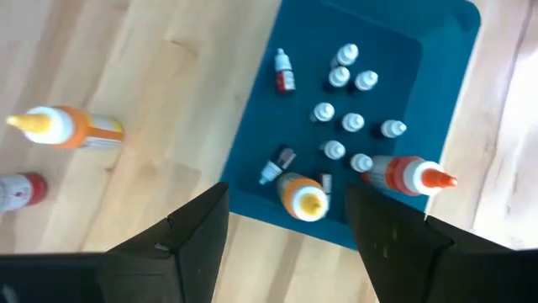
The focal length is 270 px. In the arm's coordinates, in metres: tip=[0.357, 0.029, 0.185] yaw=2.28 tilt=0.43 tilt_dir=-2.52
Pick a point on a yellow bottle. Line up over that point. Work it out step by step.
Yellow bottle: at (303, 197)
Where the gripper would land: (270, 179)
Offset right in the image ≈ 0.022 m
Offset up in the image ≈ -0.010 m
Image right, in the arm's axes = (cos(yaw), sin(yaw)) = (cos(2.28), sin(2.28)) = (-0.651, 0.759)
Image up, in the arm's axes = (-sin(yaw), cos(yaw)) = (-0.759, -0.651)
Move = offset right * image right + offset up * image up = 0.022 * (-0.651, 0.759) + (-0.010) * (-0.759, -0.651) = (-0.007, 0.023) m
Goal = tip + move = (0.357, 0.029) + (-0.007, 0.023) = (0.350, 0.052) m
Distance to move = sqrt((-0.007)^2 + 0.023^2) = 0.024 m
Already lined up (within 0.02 m)? 0.024 >= 0.02, so no
